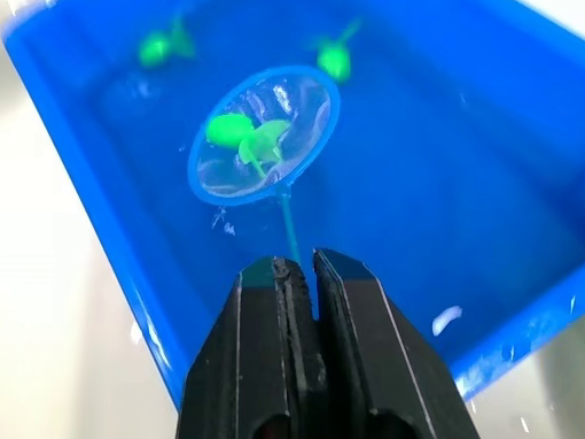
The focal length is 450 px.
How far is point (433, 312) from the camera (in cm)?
17.4
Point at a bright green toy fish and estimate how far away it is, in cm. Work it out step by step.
Location: (160, 46)
Edges: (140, 60), (188, 36)
Span in the image = sqrt((188 - 140)^2 + (60 - 36)^2) = 54 px
Actual span: about 3.4 cm
Distance from the camera = focal length * actual span / span in the image = 450 * 3.4 / 54 = 28.3 cm
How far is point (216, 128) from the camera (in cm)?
21.1
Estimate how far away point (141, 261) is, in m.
0.171
